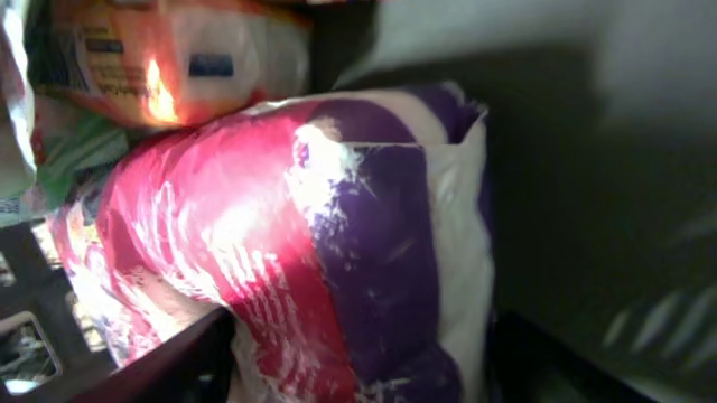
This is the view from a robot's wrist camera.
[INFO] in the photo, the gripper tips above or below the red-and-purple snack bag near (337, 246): below
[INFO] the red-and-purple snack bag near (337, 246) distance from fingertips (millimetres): 44
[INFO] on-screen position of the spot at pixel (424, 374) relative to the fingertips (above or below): below
